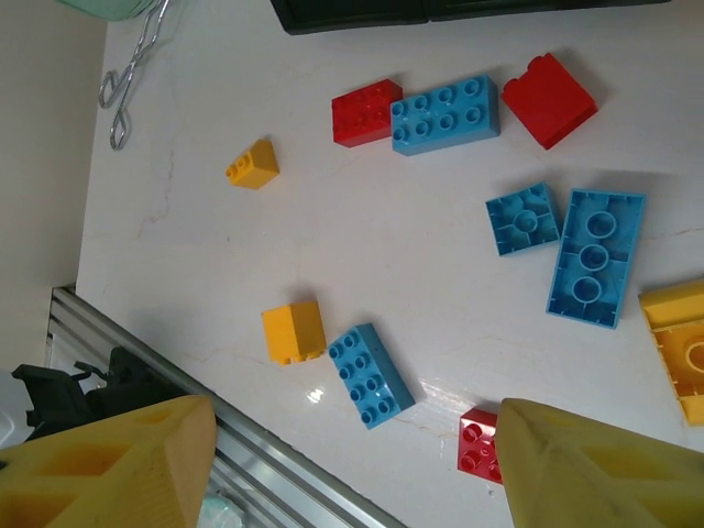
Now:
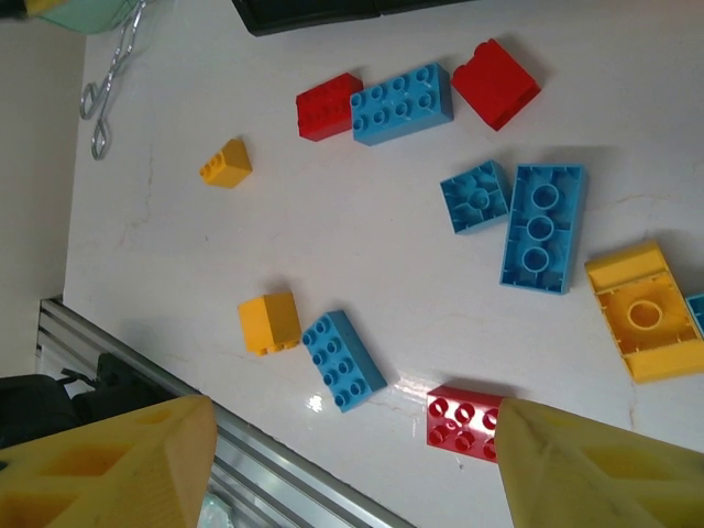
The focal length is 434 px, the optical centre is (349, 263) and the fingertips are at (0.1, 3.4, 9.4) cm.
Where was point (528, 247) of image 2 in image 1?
[579, 276]
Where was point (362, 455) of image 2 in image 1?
[385, 472]
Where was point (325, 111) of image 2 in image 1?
[362, 118]
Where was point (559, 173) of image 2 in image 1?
[615, 200]
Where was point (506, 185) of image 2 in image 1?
[557, 209]
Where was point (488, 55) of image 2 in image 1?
[544, 70]
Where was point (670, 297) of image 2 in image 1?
out of view
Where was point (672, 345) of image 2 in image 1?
out of view
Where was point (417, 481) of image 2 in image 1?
[443, 503]
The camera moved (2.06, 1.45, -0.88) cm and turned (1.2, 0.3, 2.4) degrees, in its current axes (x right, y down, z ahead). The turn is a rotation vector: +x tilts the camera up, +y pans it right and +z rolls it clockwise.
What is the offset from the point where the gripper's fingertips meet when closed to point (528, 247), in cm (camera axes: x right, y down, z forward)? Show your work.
Same point in image 1: (579, 276)
Lens distortion: small
With the camera's turn undone = (579, 276) rotated by (-1.2, -0.3, -2.4) degrees = (577, 275)
Disparity in x = 577 − 528 = 49 px
Pixels from centre = 577 − 349 = 228 px
Depth = (focal length × move right − pixels from centre × move ahead) ÷ disparity = (434 × 2.06 − 228 × (-0.88)) ÷ 49 = (894.04 − (-200.64)) ÷ 49 = 1094.68 ÷ 49 = 22.3 cm
Right of the camera = (x − centre x) × depth ÷ focal length = (528 − 349) × 22.3 ÷ 434 = 9.2 cm
Down from the camera = (y − centre y) × depth ÷ focal length = (247 − 263) × 22.3 ÷ 434 = -0.8 cm
From the fingertips = (right, down, depth) − fingertips = (9.2, -0.8, 22.3) − (0.1, 3.4, 9.4) = (9.1, -4.2, 12.9) cm
Between the fingers? no
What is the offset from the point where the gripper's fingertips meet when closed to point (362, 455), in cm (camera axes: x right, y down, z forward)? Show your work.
Same point in image 1: (385, 472)
Lens distortion: small
With the camera's turn undone = (385, 472) rotated by (-1.2, -0.3, -2.4) degrees = (392, 482)
Disparity in x = 392 − 362 = 30 px
Pixels from centre = 392 − 349 = 43 px
Depth = (focal length × move right − pixels from centre × move ahead) ÷ disparity = (434 × 2.06 − 43 × (-0.88)) ÷ 30 = (894.04 − (-37.84)) ÷ 30 = 931.88 ÷ 30 = 31.1 cm
Right of the camera = (x − centre x) × depth ÷ focal length = (362 − 349) × 31.1 ÷ 434 = 0.9 cm
Down from the camera = (y − centre y) × depth ÷ focal length = (455 − 263) × 31.1 ÷ 434 = 13.8 cm
From the fingertips = (right, down, depth) − fingertips = (0.9, 13.8, 31.1) − (0.1, 3.4, 9.4) = (0.8, 10.4, 21.7) cm
Between the fingers? no
